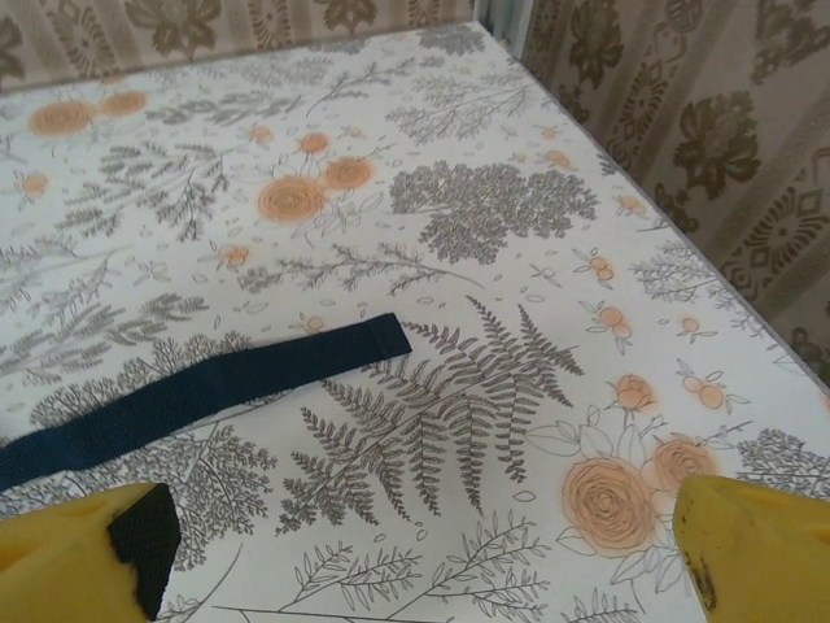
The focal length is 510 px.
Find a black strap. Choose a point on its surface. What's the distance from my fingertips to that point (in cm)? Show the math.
Where the fingertips would meet: pixel (425, 504), depth: about 9.3 cm
Black strap: pixel (223, 382), depth: about 23.1 cm
Ahead = object depth - fingertip depth = 23.1 - 9.3 = 13.8 cm
Right of the fingertips: about -9.1 cm
Down from the fingertips: about -0.3 cm
Total distance = sqrt(ahead^2 + right^2 + down^2) = sqrt(13.8^2 + (-9.1)^2 + (-0.3)^2) = 16.5 cm
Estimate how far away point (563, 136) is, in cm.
35.8
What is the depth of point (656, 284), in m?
0.284
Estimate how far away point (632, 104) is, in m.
0.377
